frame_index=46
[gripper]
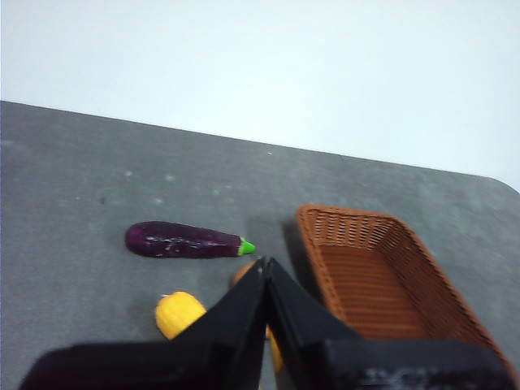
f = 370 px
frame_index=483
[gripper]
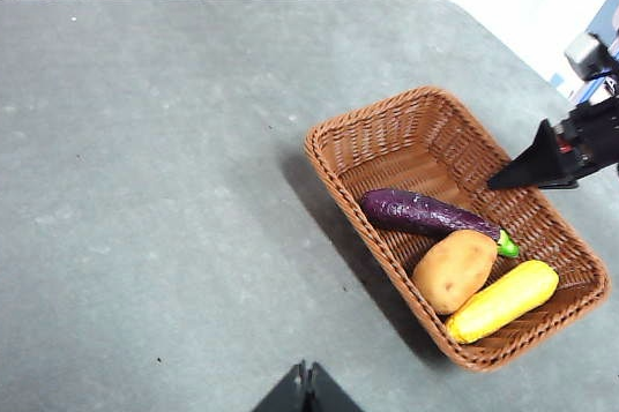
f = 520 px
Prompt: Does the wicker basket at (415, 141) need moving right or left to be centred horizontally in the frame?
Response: Left.

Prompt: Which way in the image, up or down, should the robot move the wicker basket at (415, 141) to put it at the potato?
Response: Down.

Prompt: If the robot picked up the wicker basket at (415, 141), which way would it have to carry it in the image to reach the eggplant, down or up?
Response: Down.

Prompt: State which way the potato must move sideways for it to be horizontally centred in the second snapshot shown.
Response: Left.

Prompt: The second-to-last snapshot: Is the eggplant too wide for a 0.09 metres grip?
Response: Nope.

